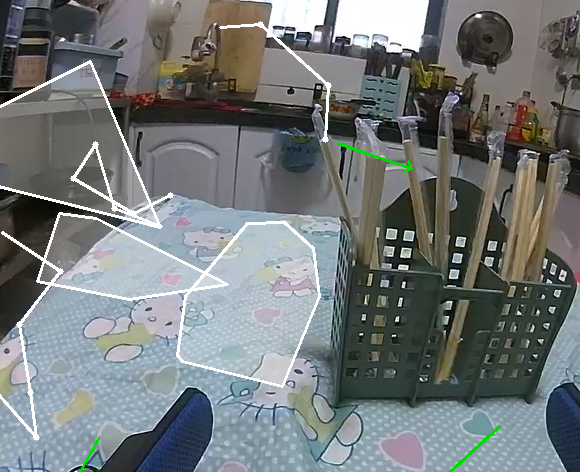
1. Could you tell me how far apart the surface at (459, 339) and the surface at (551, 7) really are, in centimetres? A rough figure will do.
Approximately 224 cm.
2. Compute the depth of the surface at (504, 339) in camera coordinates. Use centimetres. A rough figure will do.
Approximately 27 cm.
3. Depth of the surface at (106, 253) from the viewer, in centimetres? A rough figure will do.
Approximately 52 cm.
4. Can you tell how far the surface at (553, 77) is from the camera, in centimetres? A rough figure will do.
Approximately 162 cm.
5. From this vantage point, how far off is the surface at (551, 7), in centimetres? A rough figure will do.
Approximately 162 cm.
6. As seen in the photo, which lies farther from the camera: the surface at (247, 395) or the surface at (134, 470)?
The surface at (247, 395).
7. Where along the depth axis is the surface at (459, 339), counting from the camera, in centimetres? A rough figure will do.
Approximately 27 cm.
